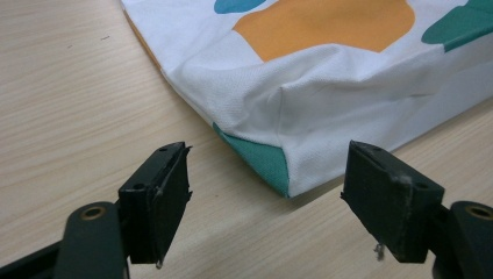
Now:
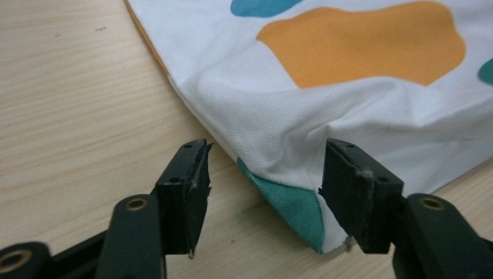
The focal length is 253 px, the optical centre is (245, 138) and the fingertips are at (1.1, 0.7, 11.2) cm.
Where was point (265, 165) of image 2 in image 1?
[233, 124]
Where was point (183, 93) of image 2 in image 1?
[171, 80]
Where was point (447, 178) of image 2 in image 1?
[411, 135]
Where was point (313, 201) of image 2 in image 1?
[279, 155]
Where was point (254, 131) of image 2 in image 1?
[222, 98]
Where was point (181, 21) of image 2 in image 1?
[173, 24]
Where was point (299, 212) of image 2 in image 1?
[266, 162]
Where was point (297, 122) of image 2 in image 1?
[256, 87]
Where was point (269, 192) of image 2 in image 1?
[238, 146]
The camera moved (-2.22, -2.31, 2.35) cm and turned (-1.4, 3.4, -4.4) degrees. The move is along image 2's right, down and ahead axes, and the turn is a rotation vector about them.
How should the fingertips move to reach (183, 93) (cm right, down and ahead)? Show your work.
In image 1: (171, 80)
Lens distortion: small
With the camera's turn undone = (171, 80) rotated by (1.4, -3.4, 4.4) degrees = (159, 66)
Parallax in y = 66 - 93 = -27 px
Pixels from centre = 66 - 138 = -72 px
Depth = (focal length · move down - pixels from centre · move ahead) / parallax = (253 · (-2.31) - (-72) · 2.35) / (-27) = (-584.43 - (-169.2)) / (-27) = -415.23 / (-27) = 15.4 cm
Right of the camera = (x - centre x) · depth / focal length = (183 - 245) · 15.4 / 253 = -3.8 cm
Down from the camera = (y - centre y) · depth / focal length = (93 - 138) · 15.4 / 253 = -2.7 cm
Offset = (right, down, depth) - fingertips = (-3.8, -2.7, 15.4) - (1.1, 0.7, 11.2) = (-4.9, -3.4, 4.2) cm
Between the fingers? no
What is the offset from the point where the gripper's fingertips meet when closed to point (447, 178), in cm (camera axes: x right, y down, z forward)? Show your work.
In image 1: (411, 135)
Lens distortion: small
With the camera's turn undone = (411, 135) rotated by (1.4, -3.4, 4.4) degrees = (390, 141)
Parallax in x = 390 - 447 = -57 px
Pixels from centre = 390 - 245 = 145 px
Depth = (focal length · move right - pixels from centre · move ahead) / parallax = (253 · (-2.22) - 145 · 2.35) / (-57) = (-561.66 - 340.75) / (-57) = -902.41 / (-57) = 15.8 cm
Right of the camera ≈ 12.8 cm
Down from the camera ≈ 2.5 cm
Offset = (right, down, depth) - fingertips = (12.8, 2.5, 15.8) - (1.1, 0.7, 11.2) = (11.7, 1.8, 4.6) cm
Between the fingers? no
